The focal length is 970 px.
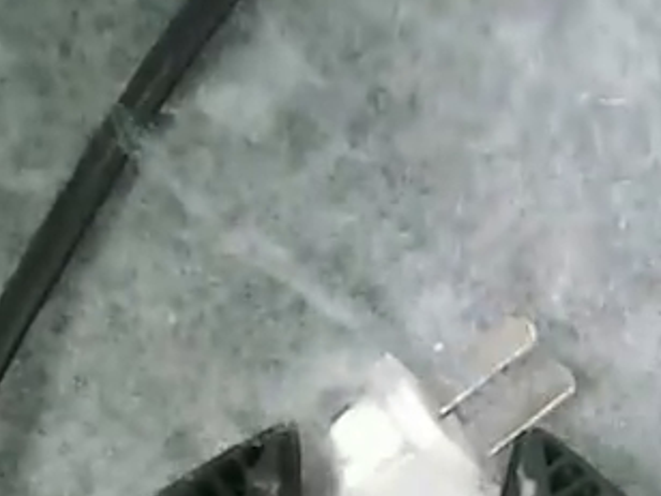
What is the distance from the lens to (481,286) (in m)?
0.130

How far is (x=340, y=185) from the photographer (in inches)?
5.15

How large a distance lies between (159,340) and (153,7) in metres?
0.044

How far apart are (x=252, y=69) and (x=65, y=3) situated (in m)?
0.026

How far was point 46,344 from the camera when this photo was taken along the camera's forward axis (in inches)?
5.08

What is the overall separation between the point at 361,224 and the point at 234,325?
0.071ft

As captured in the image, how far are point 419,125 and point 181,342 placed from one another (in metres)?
0.043

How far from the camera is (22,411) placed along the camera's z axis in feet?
0.421

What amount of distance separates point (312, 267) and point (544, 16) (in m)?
0.047

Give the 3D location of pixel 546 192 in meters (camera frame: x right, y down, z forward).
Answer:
(0.029, -0.008, 0.131)

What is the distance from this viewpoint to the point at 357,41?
0.434ft

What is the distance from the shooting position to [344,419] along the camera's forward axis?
0.128m

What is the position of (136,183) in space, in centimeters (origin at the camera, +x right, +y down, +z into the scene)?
(-2.6, -0.8, 13.1)

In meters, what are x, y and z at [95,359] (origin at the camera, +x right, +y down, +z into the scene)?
(-0.031, 0.015, 0.129)

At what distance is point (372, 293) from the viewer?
13.0cm

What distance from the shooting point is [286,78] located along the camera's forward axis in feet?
0.433

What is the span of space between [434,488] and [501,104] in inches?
2.07

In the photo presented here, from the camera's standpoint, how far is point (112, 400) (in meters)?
0.128
